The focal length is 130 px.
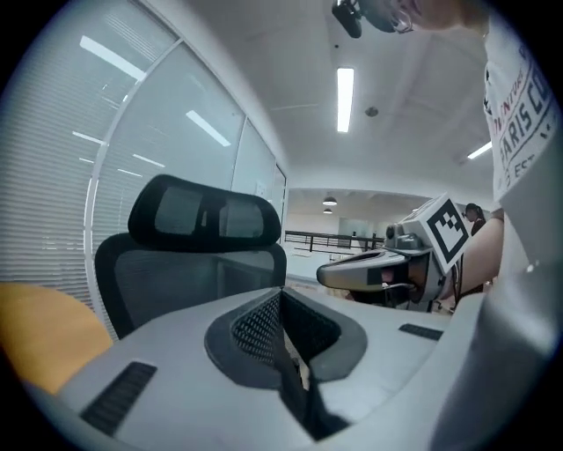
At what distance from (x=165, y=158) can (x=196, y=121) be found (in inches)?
16.34

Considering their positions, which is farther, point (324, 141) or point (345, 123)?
point (324, 141)

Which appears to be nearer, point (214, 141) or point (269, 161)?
point (214, 141)

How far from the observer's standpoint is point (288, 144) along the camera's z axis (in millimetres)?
2786

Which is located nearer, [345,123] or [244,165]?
[244,165]

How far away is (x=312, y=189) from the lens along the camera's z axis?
314.9 centimetres

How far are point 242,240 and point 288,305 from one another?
0.938ft

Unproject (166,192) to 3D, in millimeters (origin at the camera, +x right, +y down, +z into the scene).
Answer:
(-228, -62, 211)

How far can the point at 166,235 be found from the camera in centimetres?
21.7

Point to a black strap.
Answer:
[296, 378]

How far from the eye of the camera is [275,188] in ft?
8.58

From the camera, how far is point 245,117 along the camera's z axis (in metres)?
1.34

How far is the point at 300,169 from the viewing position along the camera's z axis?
10.234 ft

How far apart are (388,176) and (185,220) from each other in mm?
3708

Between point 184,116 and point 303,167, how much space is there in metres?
2.80

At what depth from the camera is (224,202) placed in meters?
0.34

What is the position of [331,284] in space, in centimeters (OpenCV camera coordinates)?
(5.1, 6.2, 12.4)

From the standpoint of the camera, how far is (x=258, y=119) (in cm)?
157.9
